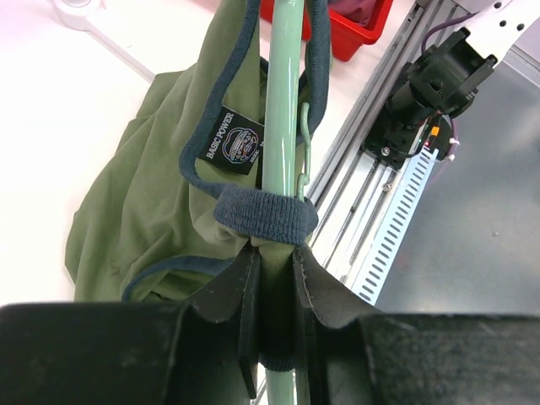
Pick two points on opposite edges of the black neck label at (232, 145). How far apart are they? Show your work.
Physical size ≈ 3.8 cm
Opposite edges: (222, 168), (246, 118)
Apparent size = √((246 − 222)² + (168 − 118)²) = 55 px
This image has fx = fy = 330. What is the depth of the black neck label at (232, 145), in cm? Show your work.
Distance = focal length × physical size / apparent size = 330 × 3.8 / 55 = 22.8 cm
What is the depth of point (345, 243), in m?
0.450
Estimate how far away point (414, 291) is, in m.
0.456
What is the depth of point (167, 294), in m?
0.331
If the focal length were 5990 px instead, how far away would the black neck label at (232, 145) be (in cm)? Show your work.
Distance = focal length × physical size / apparent size = 5990 × 3.8 / 55 = 413.9 cm
